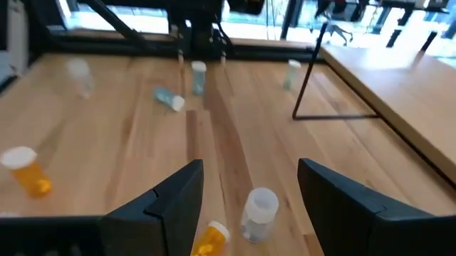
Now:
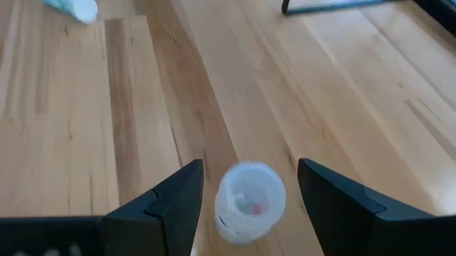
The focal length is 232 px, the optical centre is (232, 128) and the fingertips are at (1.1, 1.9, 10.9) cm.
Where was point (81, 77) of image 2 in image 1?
[172, 141]
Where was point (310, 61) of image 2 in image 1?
[306, 149]
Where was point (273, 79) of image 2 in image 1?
[282, 157]
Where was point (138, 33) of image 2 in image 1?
[204, 120]
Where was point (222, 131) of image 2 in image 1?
[248, 181]
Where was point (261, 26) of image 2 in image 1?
[278, 125]
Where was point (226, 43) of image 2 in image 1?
[255, 133]
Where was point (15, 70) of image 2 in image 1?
[138, 132]
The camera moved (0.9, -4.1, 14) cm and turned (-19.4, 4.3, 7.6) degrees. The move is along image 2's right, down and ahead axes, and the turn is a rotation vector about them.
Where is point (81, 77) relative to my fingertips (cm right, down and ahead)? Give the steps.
In image 1: (172, 141)
Lens distortion: small
With the camera's turn undone = (172, 141) rotated by (19.4, -4.3, -7.6) degrees = (147, 70)
Disparity in x = 147 - 81 = 66 px
Pixels from centre = 147 - 232 = -85 px
Depth = (focal length × move right - pixels from centre × move ahead) / disparity = (232 × 0.9 - (-85) × 14) / 66 = (208.8 - (-1190)) / 66 = 1398.8 / 66 = 21.2 cm
Right of the camera ≈ -14.0 cm
Down from the camera ≈ -4.7 cm
Offset = (right, down, depth) - fingertips = (-14.0, -4.7, 21.2) - (1.1, 1.9, 10.9) = (-15.1, -6.6, 10.3) cm
Is that point where the fingertips would close? no
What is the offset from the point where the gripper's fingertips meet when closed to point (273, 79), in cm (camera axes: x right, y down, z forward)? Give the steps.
In image 1: (282, 157)
Lens distortion: small
With the camera's turn undone = (282, 157) rotated by (19.4, -4.3, -7.6) degrees = (263, 72)
Disparity in x = 263 - 273 = -10 px
Pixels from centre = 263 - 232 = 31 px
Depth = (focal length × move right - pixels from centre × move ahead) / disparity = (232 × 0.9 - 31 × 14) / (-10) = (208.8 - 434) / (-10) = -225.2 / (-10) = 22.5 cm
Right of the camera = (x - centre x) × depth / focal length = (273 - 232) × 22.5 / 232 = 4.0 cm
Down from the camera = (y - centre y) × depth / focal length = (79 - 128) × 22.5 / 232 = -4.8 cm
Offset = (right, down, depth) - fingertips = (4.0, -4.8, 22.5) - (1.1, 1.9, 10.9) = (2.9, -6.7, 11.6) cm
Is that point where the fingertips would close? no
